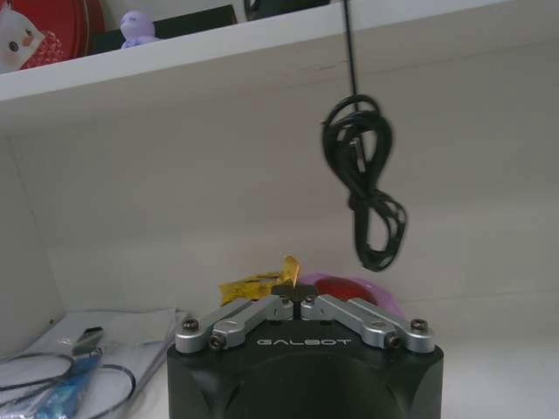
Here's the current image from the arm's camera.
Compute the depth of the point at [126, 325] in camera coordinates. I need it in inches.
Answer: 20.8
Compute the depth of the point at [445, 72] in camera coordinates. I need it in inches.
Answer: 16.8
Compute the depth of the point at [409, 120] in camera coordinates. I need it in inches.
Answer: 17.6
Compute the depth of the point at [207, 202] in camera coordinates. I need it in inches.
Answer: 20.1
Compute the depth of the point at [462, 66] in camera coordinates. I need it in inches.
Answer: 16.7
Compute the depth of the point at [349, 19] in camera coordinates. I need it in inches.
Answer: 8.6
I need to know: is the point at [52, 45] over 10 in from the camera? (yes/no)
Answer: yes
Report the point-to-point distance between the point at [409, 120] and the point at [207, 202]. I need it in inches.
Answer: 11.9
